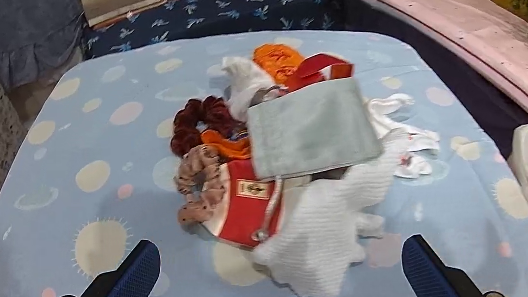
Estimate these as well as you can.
> Measuring horizontal pixel position from the image's left edge, is the grey pouch @ (319, 127) nearer to that edge than the dark red scrunchie @ (211, 112)?
no
> Would moving the gripper leftward in the image take it from the dark red scrunchie @ (211, 112) toward the grey pouch @ (319, 127)?
no
